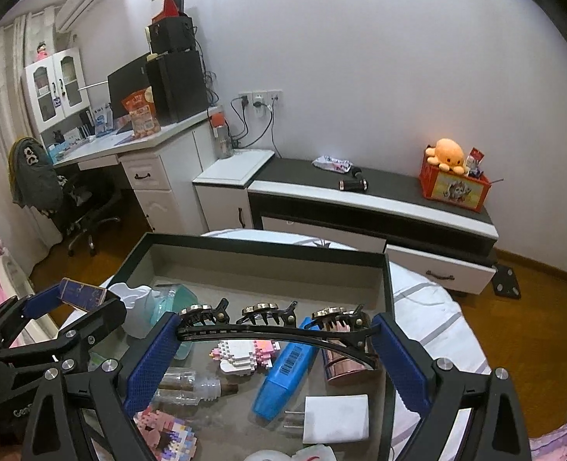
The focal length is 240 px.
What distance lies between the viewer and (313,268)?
23.7 cm

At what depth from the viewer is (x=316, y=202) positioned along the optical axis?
3.187 feet

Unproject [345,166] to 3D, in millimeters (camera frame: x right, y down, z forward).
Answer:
(306, -316, 1121)

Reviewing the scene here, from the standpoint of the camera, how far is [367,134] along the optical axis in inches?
42.21

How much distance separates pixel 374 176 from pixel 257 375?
1096 millimetres

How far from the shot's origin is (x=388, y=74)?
0.843 meters

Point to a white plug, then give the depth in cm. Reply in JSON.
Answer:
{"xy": [336, 418], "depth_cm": 12.9}

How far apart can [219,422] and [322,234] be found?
0.937 metres

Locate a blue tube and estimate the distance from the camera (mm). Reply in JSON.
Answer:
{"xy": [285, 366], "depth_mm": 173}

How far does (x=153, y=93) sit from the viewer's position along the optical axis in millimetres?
883

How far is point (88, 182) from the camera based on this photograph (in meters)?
1.304

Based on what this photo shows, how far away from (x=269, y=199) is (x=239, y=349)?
90.9 centimetres

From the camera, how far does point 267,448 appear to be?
128mm

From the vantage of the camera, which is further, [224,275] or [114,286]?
[224,275]

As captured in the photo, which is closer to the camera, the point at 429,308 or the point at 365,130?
the point at 429,308

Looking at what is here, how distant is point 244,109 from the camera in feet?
3.892

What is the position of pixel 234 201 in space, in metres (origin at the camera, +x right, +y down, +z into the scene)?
(-0.231, -0.138, 1.119)

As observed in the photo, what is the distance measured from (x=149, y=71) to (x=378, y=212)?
1206 mm

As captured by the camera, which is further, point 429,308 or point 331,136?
point 331,136
